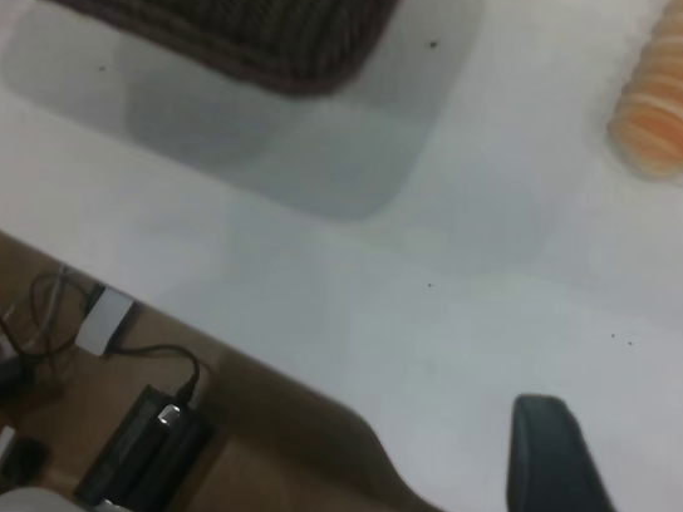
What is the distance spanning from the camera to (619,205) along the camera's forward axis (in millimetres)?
458

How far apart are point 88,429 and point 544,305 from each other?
1.123 m

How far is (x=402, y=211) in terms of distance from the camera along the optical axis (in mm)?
476

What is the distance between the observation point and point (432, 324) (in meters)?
0.446

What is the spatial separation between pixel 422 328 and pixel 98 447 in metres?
1.063

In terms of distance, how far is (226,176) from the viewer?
50.2cm

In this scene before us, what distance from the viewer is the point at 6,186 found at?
0.522 m

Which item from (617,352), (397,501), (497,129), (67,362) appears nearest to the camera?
(617,352)

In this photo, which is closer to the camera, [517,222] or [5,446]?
[517,222]

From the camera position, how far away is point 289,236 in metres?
0.480

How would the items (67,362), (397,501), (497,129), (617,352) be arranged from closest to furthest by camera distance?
(617,352), (497,129), (397,501), (67,362)

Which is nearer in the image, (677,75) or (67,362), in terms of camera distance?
(677,75)

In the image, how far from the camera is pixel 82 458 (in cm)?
135.2

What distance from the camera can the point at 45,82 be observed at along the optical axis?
1.805 ft

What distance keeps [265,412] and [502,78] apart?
3.118 feet

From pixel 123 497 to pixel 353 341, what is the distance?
36.55 inches

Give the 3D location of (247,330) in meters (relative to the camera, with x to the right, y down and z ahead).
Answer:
(-0.056, 0.045, 0.461)

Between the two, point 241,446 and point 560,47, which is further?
point 241,446

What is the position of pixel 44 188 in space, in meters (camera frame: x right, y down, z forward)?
(-0.198, -0.045, 0.517)

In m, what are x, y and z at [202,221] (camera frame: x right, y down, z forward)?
(-0.089, -0.022, 0.492)

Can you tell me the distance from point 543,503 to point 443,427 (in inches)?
13.43

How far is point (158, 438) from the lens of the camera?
1.272 m

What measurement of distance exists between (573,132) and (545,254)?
8.5 cm
